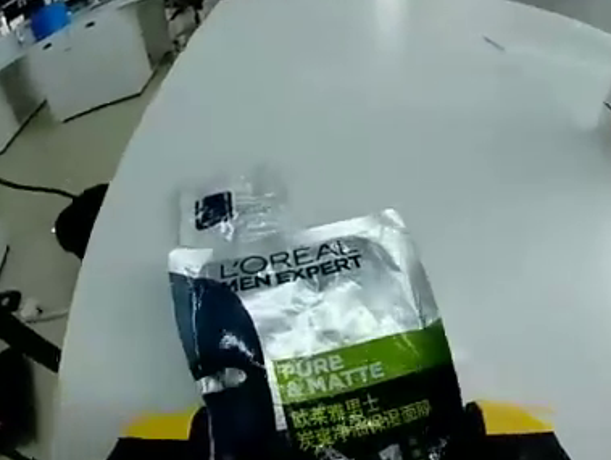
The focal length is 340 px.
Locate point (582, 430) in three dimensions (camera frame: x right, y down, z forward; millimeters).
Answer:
(116, 83, 88)

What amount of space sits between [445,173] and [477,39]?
0.35 m

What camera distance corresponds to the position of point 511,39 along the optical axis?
0.41 metres

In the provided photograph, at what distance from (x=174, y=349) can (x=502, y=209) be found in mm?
187

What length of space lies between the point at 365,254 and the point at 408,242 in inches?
0.93

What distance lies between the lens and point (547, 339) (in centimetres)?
11.9

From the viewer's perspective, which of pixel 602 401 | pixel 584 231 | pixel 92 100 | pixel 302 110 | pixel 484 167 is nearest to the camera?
pixel 602 401

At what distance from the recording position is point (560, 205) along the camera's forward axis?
172 millimetres

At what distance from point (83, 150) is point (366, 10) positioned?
1.98 meters

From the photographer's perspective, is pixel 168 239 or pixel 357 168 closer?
pixel 168 239

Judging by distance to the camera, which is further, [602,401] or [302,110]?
[302,110]

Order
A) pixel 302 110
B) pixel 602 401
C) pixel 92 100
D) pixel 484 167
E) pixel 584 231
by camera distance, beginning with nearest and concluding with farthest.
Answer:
pixel 602 401 → pixel 584 231 → pixel 484 167 → pixel 302 110 → pixel 92 100

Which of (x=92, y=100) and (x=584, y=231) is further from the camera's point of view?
(x=92, y=100)

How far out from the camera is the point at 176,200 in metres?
0.20

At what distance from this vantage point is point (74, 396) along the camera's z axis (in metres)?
0.12

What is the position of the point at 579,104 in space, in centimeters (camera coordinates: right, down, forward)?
(30.0, -14.9, 27.0)

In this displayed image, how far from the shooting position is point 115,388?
0.12 m

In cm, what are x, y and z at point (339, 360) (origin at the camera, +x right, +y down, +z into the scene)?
(1.2, 4.8, 11.9)

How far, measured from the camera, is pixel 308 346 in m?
0.12

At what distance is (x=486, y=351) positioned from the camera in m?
0.12

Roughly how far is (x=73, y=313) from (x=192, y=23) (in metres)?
3.61

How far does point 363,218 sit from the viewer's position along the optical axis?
0.17 metres

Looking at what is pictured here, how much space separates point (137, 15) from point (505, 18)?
245.9cm
